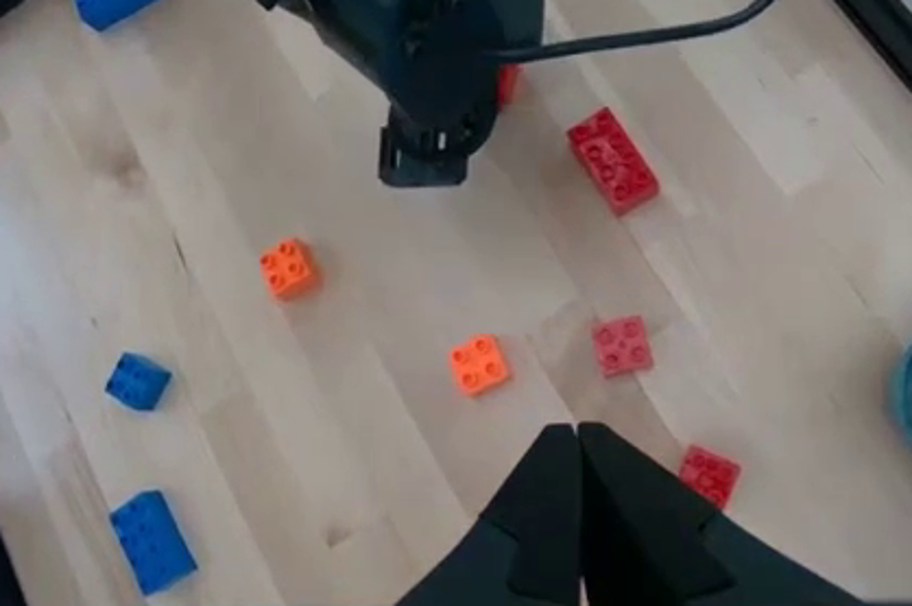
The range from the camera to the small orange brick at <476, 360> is 46 cm.
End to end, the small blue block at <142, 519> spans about 7 cm.
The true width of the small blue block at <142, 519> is 4 cm.
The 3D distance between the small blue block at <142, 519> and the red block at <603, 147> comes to 41 cm.
